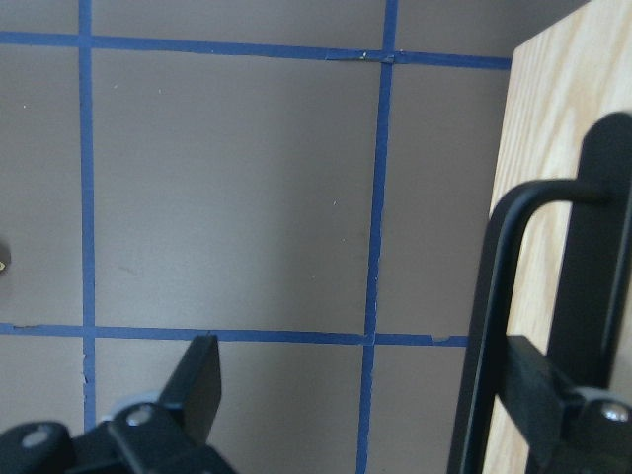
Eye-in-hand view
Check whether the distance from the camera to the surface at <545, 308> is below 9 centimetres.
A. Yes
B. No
B. No
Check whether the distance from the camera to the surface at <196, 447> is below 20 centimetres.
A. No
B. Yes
B. Yes
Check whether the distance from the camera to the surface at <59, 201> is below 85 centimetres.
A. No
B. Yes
B. Yes
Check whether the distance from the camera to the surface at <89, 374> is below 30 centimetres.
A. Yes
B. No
B. No
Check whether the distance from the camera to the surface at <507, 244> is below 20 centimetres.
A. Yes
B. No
A. Yes
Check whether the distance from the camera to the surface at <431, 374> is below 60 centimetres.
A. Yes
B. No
A. Yes
